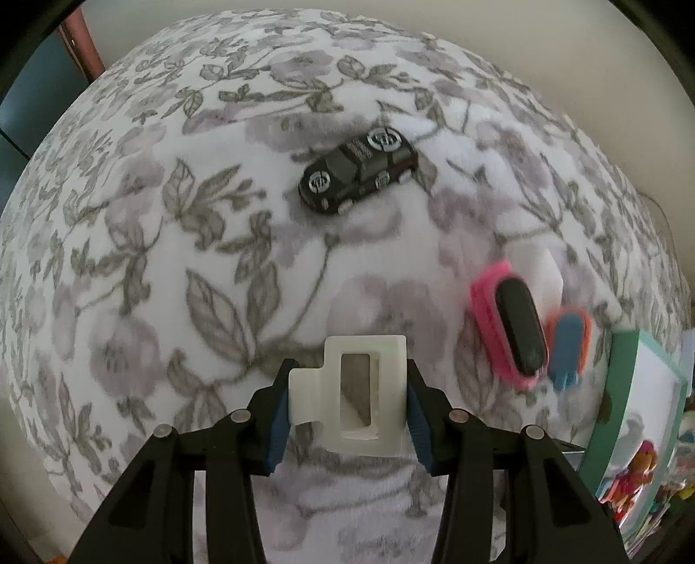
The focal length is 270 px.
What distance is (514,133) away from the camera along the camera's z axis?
16.7cm

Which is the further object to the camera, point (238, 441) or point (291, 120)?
point (291, 120)

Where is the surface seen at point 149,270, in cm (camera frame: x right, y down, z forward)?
(-12.0, -1.7, 13.0)

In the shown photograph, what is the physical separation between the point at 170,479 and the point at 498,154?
9.59 inches

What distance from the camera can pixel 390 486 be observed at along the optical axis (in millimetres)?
115

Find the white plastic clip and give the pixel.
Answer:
[352,391]

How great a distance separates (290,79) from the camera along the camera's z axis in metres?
0.17

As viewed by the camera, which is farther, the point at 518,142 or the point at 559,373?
the point at 518,142

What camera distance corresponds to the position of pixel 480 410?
0.413ft

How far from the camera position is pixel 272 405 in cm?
8.2

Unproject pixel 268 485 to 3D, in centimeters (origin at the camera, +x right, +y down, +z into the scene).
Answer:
(-4.1, 9.9, 11.2)

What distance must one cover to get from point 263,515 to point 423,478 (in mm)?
92

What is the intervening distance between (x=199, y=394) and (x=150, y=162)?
0.536 feet

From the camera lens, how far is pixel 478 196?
14.6 centimetres

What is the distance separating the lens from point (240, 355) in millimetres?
125

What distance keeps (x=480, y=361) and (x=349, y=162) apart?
12.7 centimetres

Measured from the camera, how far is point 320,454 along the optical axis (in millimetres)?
118

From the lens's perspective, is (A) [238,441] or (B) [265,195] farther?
(B) [265,195]
